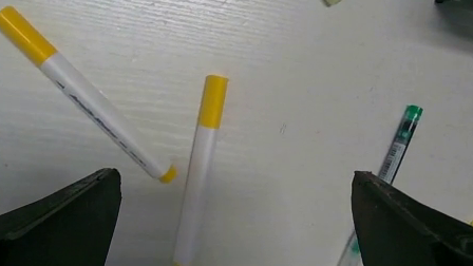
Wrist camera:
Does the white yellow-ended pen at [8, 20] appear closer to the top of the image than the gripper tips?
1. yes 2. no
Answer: 1
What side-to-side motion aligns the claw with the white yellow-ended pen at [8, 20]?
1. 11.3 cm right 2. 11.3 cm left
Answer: 2
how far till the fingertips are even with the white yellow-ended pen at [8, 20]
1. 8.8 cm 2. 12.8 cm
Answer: 1
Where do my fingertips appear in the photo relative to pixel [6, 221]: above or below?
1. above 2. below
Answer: 1
